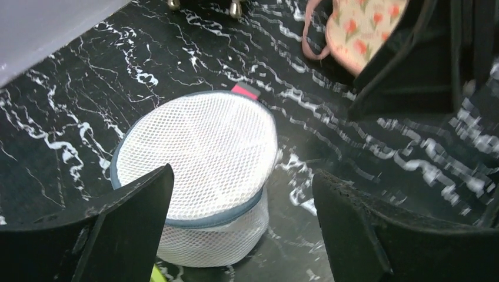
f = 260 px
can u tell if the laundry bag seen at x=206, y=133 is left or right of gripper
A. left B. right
A

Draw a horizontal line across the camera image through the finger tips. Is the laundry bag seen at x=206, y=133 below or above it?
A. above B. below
A

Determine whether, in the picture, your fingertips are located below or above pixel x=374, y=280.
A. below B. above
B

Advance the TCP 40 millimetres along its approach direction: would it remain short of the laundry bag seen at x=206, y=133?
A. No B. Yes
B

